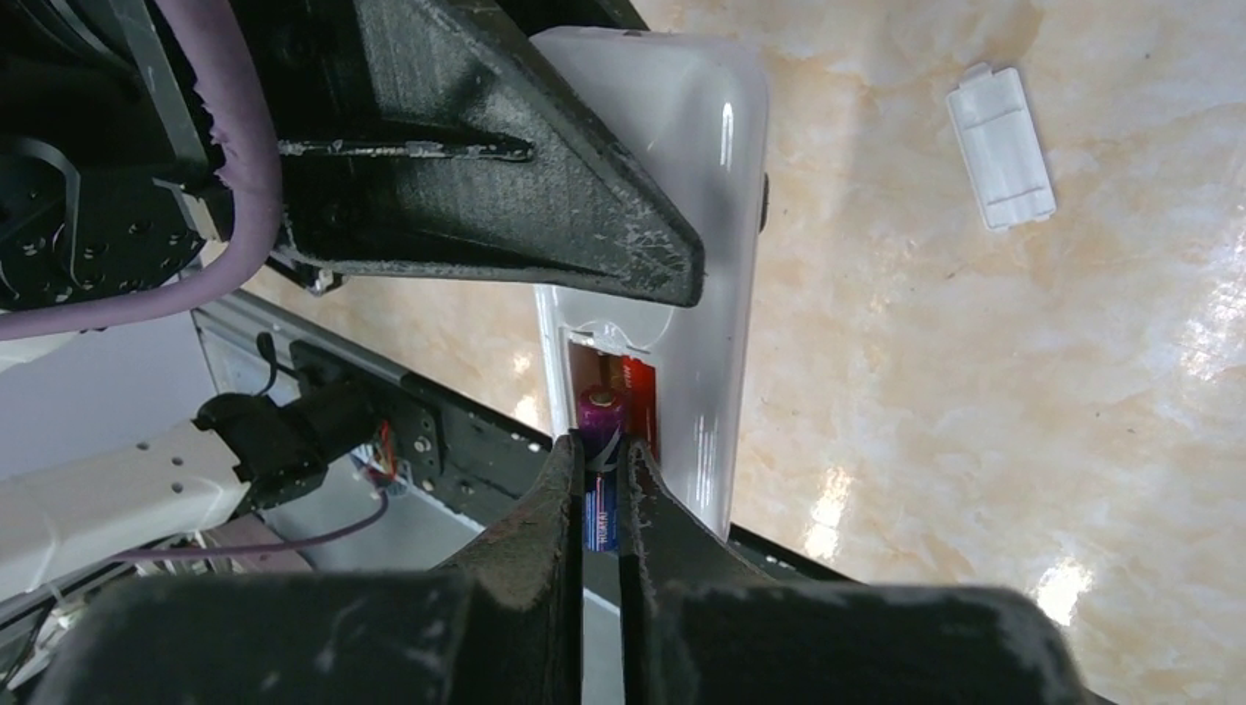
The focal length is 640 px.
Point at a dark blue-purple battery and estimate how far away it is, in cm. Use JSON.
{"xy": [598, 404], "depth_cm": 13.6}
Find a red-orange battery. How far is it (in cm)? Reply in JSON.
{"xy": [638, 373], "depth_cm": 13.4}
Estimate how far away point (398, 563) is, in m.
0.681
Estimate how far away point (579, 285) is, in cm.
11.3
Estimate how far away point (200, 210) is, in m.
0.117
